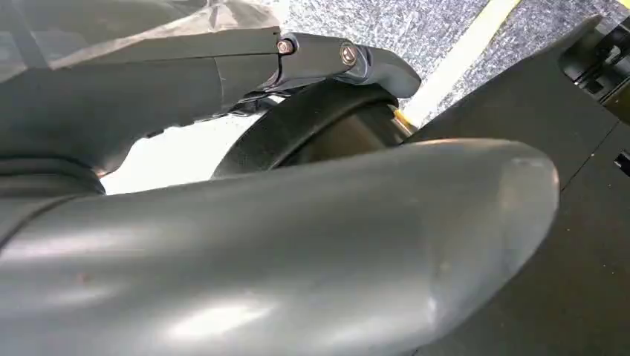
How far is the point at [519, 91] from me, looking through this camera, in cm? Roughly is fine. Around 13 cm.
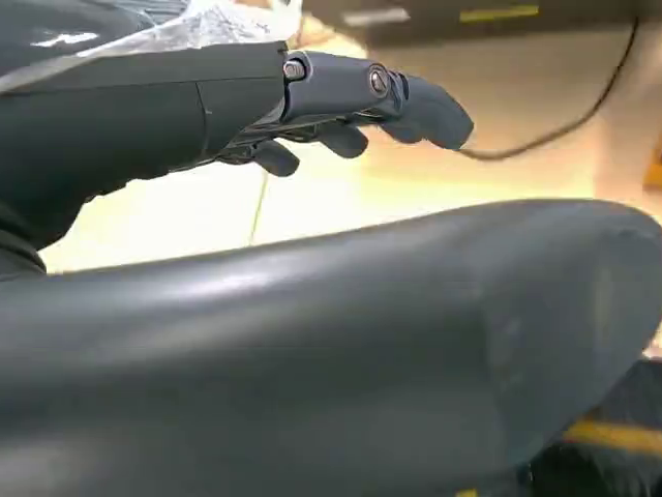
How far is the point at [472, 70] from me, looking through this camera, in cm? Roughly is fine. Around 51 cm.
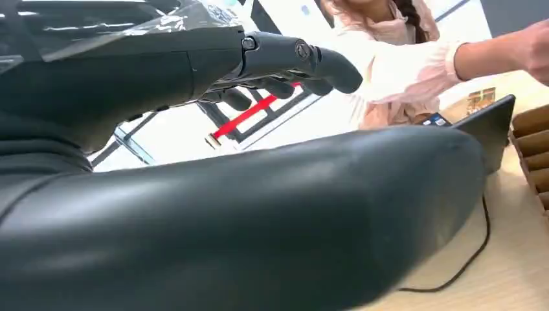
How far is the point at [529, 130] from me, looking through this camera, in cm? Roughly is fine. Around 37 cm.
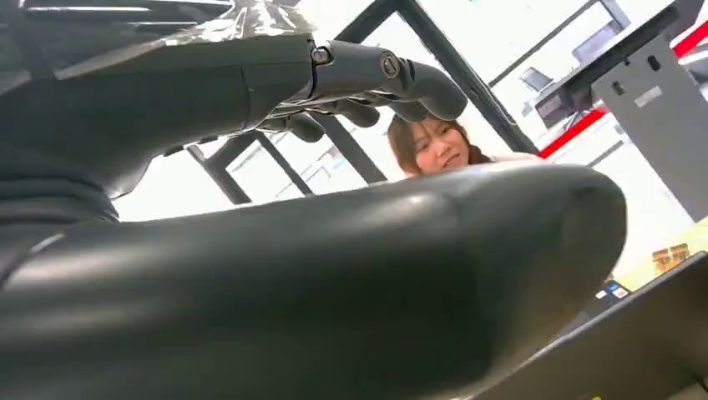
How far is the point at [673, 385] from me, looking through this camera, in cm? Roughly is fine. Around 39 cm.
